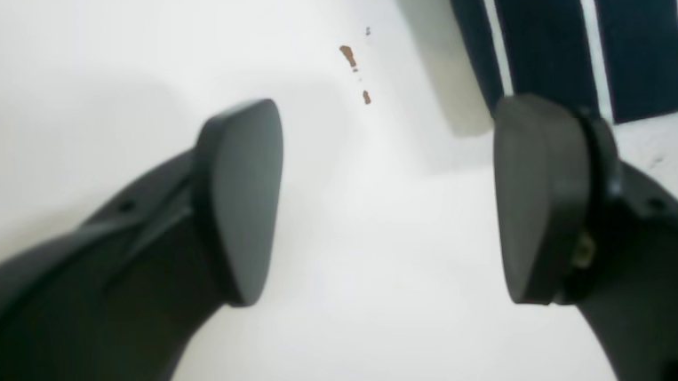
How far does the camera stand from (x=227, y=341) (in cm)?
20.7

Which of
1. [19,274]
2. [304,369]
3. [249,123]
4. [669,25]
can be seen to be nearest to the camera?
[19,274]

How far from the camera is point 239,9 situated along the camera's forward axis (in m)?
0.181

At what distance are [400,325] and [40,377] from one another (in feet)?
0.485

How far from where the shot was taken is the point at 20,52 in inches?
7.70

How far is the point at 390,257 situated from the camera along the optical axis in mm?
190

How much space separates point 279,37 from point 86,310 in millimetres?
133

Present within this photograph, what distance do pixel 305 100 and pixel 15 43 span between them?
11.2 centimetres

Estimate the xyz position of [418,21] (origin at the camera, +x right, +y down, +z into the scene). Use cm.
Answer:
(2.9, -6.3, 17.3)

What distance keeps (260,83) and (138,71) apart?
47 mm

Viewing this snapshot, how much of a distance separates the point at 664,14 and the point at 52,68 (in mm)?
223

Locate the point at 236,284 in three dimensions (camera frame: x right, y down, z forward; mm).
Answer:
(-18, 17, 94)

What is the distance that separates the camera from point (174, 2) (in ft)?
0.603

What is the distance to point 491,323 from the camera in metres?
0.189

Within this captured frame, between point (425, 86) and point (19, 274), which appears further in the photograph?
point (425, 86)

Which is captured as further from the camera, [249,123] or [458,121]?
[458,121]

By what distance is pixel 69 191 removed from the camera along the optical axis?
204 millimetres

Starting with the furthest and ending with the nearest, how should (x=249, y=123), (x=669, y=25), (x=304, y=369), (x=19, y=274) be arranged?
(x=304, y=369) → (x=669, y=25) → (x=249, y=123) → (x=19, y=274)

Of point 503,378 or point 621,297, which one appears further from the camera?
point 503,378

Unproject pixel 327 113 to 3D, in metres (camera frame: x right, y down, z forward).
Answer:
(-0.004, -0.029, 0.183)

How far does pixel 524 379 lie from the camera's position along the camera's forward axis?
19.1 centimetres

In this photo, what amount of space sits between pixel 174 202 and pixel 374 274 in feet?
0.391

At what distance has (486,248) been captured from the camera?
18.4cm
